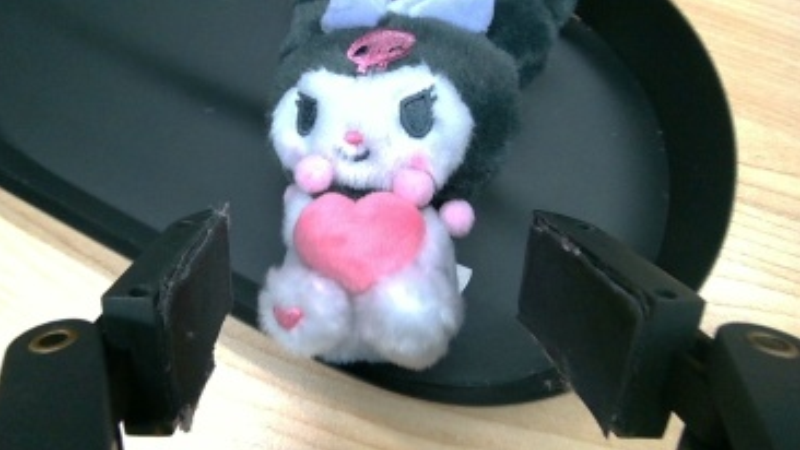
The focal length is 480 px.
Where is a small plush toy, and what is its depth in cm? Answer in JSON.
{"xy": [401, 77], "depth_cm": 12.1}
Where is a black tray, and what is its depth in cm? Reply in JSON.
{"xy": [77, 73], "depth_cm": 18.6}
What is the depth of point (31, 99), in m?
0.19
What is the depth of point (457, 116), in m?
0.12
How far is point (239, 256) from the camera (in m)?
0.17
